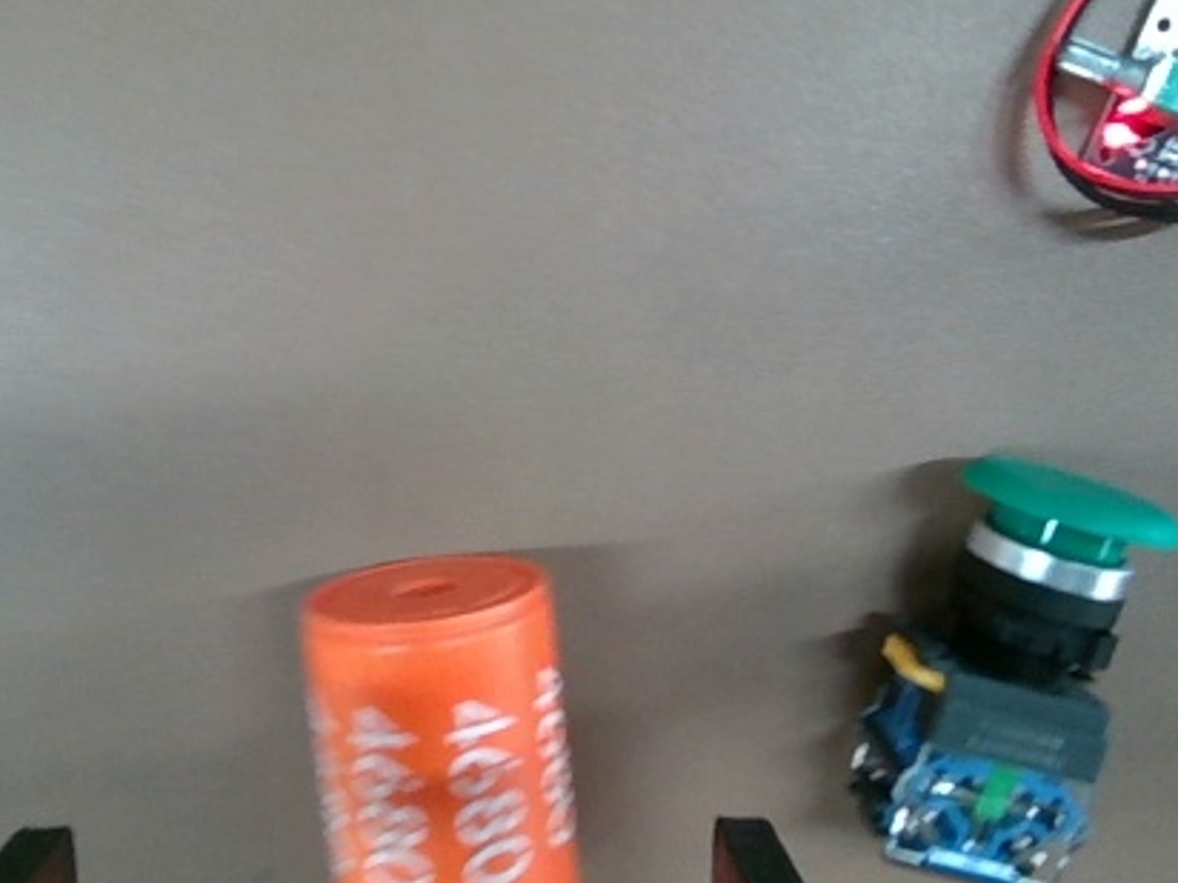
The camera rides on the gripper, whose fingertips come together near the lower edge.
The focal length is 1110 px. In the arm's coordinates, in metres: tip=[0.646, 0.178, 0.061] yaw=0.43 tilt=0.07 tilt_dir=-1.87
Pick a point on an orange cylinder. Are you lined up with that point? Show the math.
Orange cylinder: at (433, 650)
Where the gripper would land: (415, 780)
Offset right in the image ≈ 0.004 m
Offset up in the image ≈ 0.022 m
Image right, in the arm's axes = (cos(yaw), sin(yaw)) = (cos(0.43), sin(0.43)) = (0.909, 0.417)
Image up, in the arm's axes = (-sin(yaw), cos(yaw)) = (-0.417, 0.909)
Move = offset right × image right + offset up × image up = 0.004 × (0.909, 0.417) + 0.022 × (-0.417, 0.909) = (-0.006, 0.022) m
Goal = tip + move = (0.646, 0.178) + (-0.006, 0.022) = (0.640, 0.200) m
Distance to move = √((-0.006)² + 0.022²) = 0.023 m
Lined up (within 0.02 m)? 0.023 ≥ 0.02, so no
